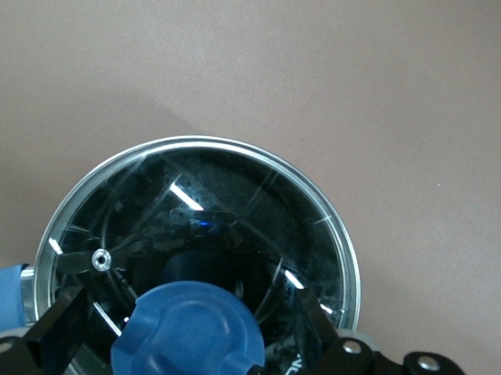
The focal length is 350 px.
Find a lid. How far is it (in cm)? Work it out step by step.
Position in the image: (206, 209)
Endpoints: (37, 256), (353, 254)
Size in pixels = sqrt((353 - 37)**2 + (256 - 254)**2) = 316 px
Real size ~ 16.8 cm
Depth = focal length * real size / size in pixels = 350 * 16.8 / 316 = 18.6 cm
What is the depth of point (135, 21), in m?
0.257
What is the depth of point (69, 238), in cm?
19.2
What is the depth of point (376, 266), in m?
0.272
